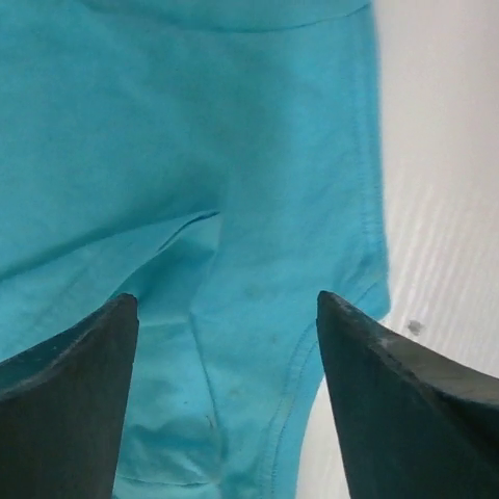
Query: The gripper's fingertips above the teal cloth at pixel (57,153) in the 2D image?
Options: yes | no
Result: no
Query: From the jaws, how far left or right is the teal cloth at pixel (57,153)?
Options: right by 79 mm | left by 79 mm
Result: left by 79 mm
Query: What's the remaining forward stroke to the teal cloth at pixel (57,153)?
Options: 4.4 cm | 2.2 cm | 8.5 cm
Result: 8.5 cm
